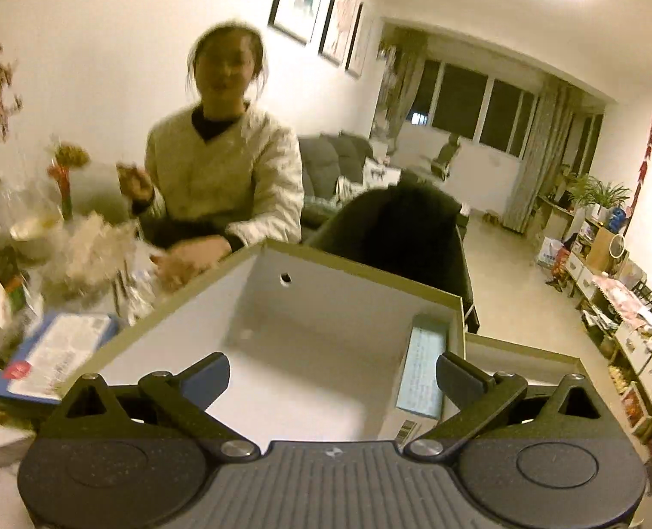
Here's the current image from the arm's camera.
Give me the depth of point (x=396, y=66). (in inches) 141.3 inches
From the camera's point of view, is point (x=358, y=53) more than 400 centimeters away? no
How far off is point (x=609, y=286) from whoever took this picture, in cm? 188.5 centimeters
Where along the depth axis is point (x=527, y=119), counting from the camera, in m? 3.612 meters
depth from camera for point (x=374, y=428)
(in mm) 290 millimeters
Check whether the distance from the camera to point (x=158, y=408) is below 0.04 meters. no
